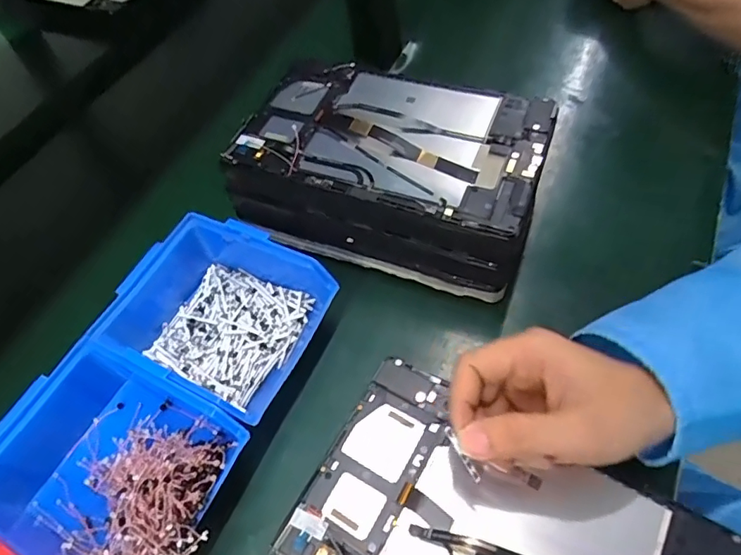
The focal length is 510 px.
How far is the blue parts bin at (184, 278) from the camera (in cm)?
39.1
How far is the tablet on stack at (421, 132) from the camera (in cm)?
41.4
